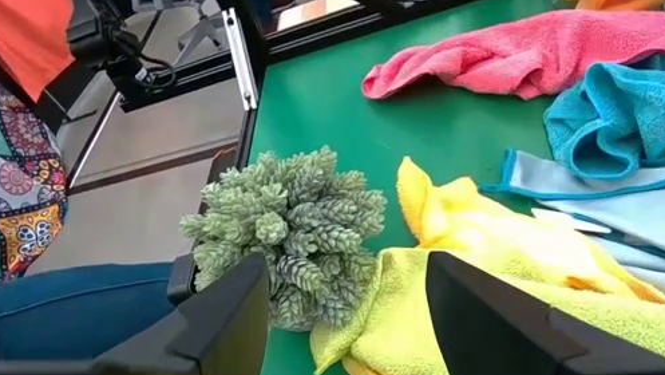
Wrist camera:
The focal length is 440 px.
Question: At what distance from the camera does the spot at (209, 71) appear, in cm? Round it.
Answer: 75 centimeters

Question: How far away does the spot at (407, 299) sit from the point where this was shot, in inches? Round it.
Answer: 12 inches

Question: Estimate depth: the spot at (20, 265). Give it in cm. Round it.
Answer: 193 centimeters

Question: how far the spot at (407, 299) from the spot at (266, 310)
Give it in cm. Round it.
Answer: 24 centimeters

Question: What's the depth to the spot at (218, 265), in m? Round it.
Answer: 0.30 meters

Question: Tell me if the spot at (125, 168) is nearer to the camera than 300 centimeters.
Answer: yes

